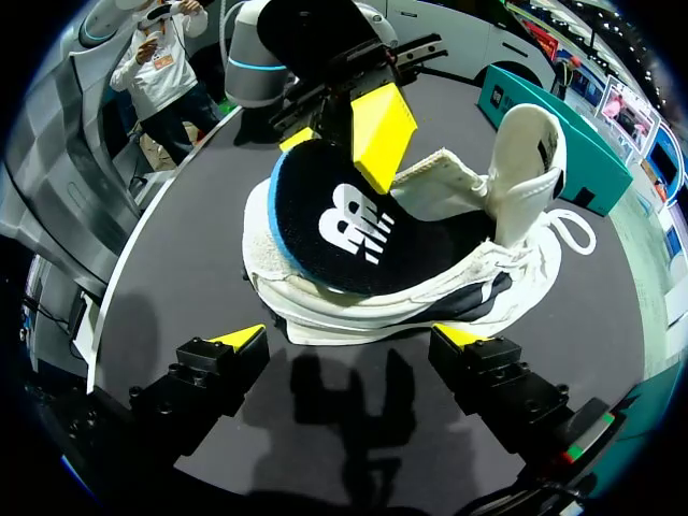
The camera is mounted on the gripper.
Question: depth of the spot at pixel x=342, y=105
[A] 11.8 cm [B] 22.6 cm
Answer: [A] 11.8 cm

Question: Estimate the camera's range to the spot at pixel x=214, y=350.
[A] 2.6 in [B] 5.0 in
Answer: [A] 2.6 in

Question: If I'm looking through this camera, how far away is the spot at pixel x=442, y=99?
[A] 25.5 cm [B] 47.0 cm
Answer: [B] 47.0 cm

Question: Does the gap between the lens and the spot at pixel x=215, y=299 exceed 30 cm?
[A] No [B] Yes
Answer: [A] No

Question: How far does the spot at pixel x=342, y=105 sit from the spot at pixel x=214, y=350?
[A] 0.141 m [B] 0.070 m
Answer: [A] 0.141 m

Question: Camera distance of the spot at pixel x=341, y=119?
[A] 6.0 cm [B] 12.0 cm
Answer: [B] 12.0 cm

